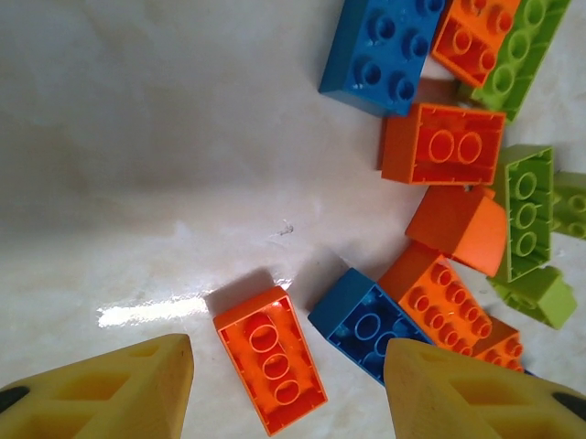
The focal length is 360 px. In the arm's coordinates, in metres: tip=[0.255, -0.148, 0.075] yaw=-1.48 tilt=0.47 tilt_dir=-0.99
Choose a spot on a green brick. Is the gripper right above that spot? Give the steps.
Green brick: at (540, 294)
Where the gripper would land: (228, 272)
Gap right in the picture ≈ 0.155 m
Gap up in the picture ≈ -0.024 m
Picture right, in the arm's axes = (cos(yaw), sin(yaw)) = (cos(-1.48), sin(-1.48)) = (0.091, -0.996)
Picture up, in the arm's axes = (-sin(yaw), cos(yaw)) = (0.996, 0.091)
Move = gap right · picture right + gap up · picture up = 0.155 · (0.091, -0.996) + (-0.024) · (0.996, 0.091) = (-0.010, -0.157) m
Target = tip + move = (0.255, -0.148) + (-0.010, -0.157) = (0.245, -0.305) m
Length of the move = √((-0.010)² + (-0.157)²) = 0.157 m
Lined up (within 0.02 m)? 0.157 ≥ 0.02, so no
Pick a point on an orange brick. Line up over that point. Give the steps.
Orange brick: at (422, 283)
Where the gripper would land: (228, 272)
Gap right in the picture ≈ 0.086 m
Gap up in the picture ≈ -0.011 m
Picture right, in the arm's axes = (cos(yaw), sin(yaw)) = (cos(-1.48), sin(-1.48)) = (0.091, -0.996)
Picture up, in the arm's axes = (-sin(yaw), cos(yaw)) = (0.996, 0.091)
Move = gap right · picture right + gap up · picture up = 0.086 · (0.091, -0.996) + (-0.011) · (0.996, 0.091) = (-0.003, -0.087) m
Target = tip + move = (0.255, -0.148) + (-0.003, -0.087) = (0.252, -0.235) m
Length of the move = √((-0.003)² + (-0.087)²) = 0.087 m
Lined up before the move (within 0.02 m)? 0.087 ≥ 0.02, so no
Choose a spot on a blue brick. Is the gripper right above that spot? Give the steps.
Blue brick: at (381, 45)
Where the gripper would land: (228, 272)
Gap right in the picture ≈ 0.053 m
Gap up in the picture ≈ 0.088 m
Picture right, in the arm's axes = (cos(yaw), sin(yaw)) = (cos(-1.48), sin(-1.48)) = (0.091, -0.996)
Picture up, in the arm's axes = (-sin(yaw), cos(yaw)) = (0.996, 0.091)
Move = gap right · picture right + gap up · picture up = 0.053 · (0.091, -0.996) + 0.088 · (0.996, 0.091) = (0.092, -0.045) m
Target = tip + move = (0.255, -0.148) + (0.092, -0.045) = (0.347, -0.193) m
Length of the move = √(0.092² + (-0.045)²) = 0.102 m
Lined up (within 0.02 m)? 0.102 ≥ 0.02, so no
